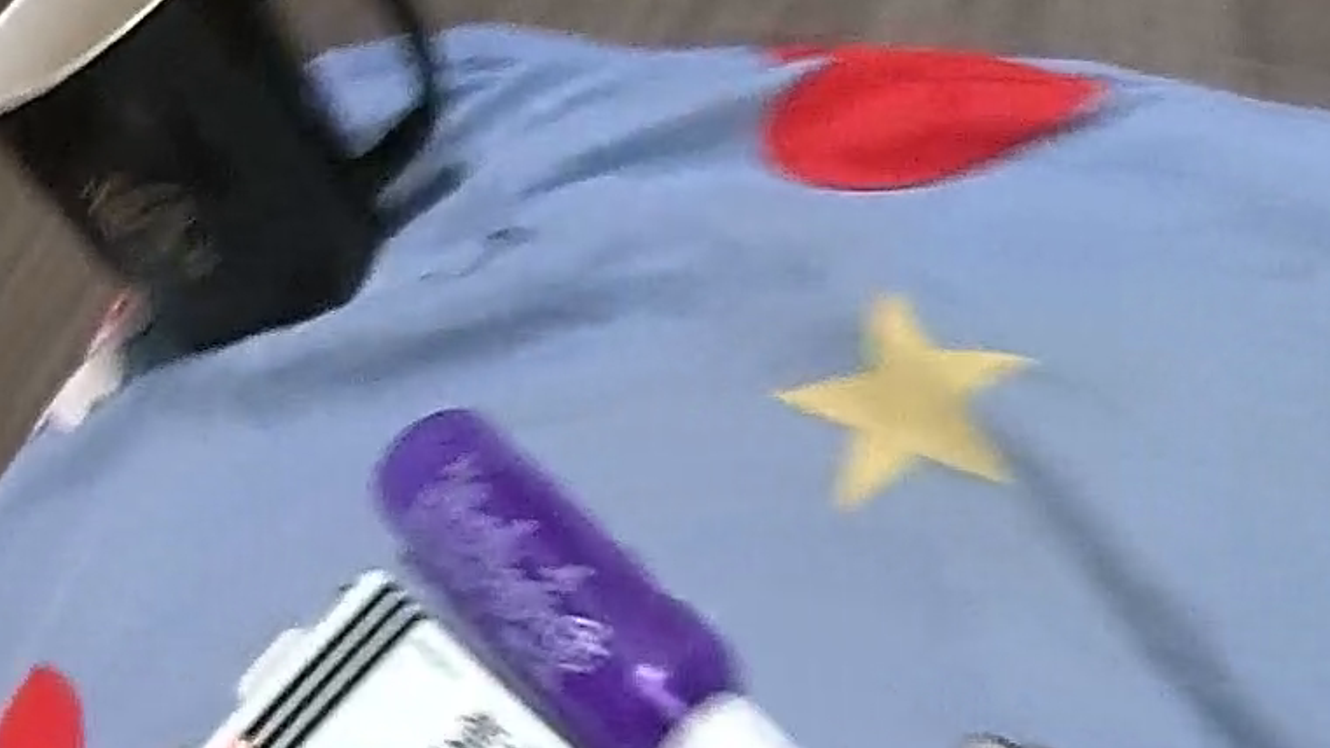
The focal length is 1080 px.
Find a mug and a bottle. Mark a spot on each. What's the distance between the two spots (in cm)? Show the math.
Mug: at (138, 76), depth ~ 20.3 cm
Bottle: at (635, 677), depth ~ 18.9 cm
Offset in the image plane ~ 17.4 cm
Depth offset = 20.3 - 18.9 = 1.4 cm
Straight-line distance = sqrt(offset in the image plane**2 + depth offset**2) = sqrt(17.4**2 + 1.4**2) = 17.5 cm
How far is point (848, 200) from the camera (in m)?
0.258
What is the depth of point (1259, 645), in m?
0.183
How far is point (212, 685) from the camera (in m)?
0.230
